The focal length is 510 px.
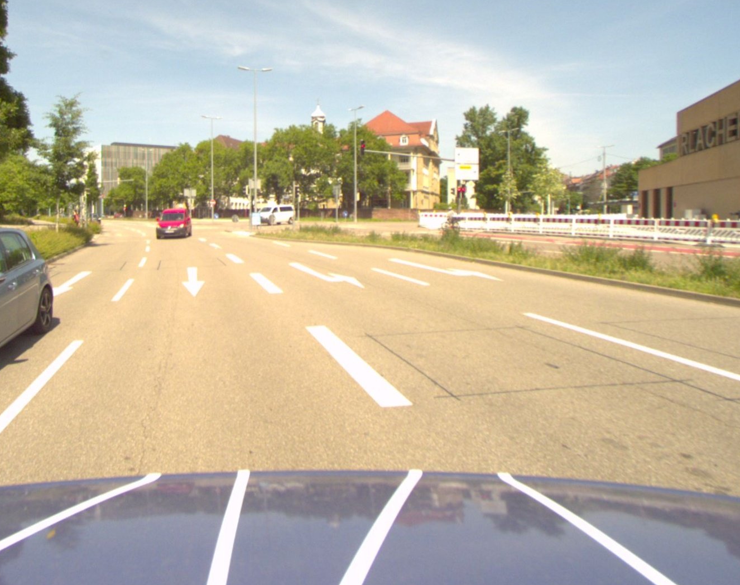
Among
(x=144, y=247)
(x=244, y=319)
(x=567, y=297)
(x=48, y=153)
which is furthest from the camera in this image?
(x=144, y=247)

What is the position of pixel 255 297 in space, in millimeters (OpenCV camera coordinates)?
(-2352, 112, 9950)

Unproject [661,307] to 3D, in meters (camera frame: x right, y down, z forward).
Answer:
(4.36, 0.13, 9.61)

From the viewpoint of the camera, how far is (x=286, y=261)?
1647cm

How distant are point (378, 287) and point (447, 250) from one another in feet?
21.1

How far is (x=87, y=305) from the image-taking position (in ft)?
28.8

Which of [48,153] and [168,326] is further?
[48,153]

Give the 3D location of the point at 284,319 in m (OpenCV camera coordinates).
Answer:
(-1.44, 0.43, 8.08)

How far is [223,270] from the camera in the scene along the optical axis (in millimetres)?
13892

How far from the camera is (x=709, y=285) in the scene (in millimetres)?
11089

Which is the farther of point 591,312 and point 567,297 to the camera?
point 567,297

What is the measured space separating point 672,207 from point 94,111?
37425 millimetres

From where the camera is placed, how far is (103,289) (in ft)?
34.1

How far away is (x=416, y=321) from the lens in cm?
811

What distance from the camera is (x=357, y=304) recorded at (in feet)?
30.5

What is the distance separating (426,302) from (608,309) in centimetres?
272

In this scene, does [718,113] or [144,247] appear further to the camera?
[718,113]

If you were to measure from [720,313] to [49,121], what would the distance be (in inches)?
872

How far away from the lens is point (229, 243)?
24282mm

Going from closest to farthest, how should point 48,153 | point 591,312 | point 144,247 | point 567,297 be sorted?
point 591,312, point 567,297, point 48,153, point 144,247

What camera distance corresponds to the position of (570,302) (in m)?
9.93

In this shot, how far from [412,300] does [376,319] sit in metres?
1.93

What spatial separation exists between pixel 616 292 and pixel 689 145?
3014 cm
